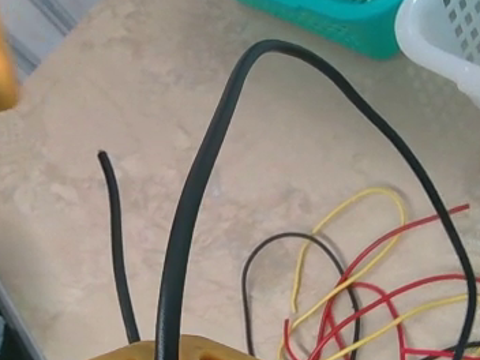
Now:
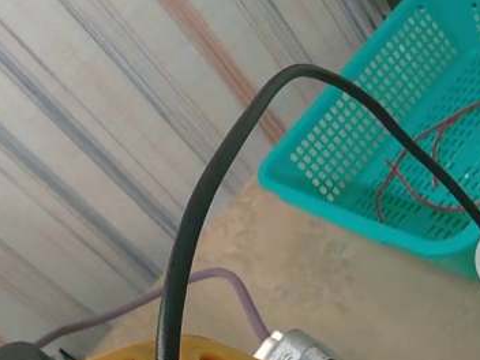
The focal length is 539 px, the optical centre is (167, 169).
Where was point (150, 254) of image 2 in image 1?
[29, 42]
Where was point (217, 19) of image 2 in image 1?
out of view
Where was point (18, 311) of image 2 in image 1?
out of view
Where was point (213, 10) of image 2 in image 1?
out of view
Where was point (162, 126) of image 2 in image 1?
out of view
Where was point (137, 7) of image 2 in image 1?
out of view
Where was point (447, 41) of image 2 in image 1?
out of view
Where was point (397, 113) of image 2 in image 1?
out of view
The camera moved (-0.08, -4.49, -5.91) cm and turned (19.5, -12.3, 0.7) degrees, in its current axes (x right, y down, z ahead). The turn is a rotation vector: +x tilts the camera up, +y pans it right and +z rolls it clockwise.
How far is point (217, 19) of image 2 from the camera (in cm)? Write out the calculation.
Match in image 1: out of view, so can't triangulate
Depth ~ 77.7 cm
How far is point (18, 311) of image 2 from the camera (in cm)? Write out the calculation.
Match in image 1: out of view, so can't triangulate
Depth ~ 76.9 cm
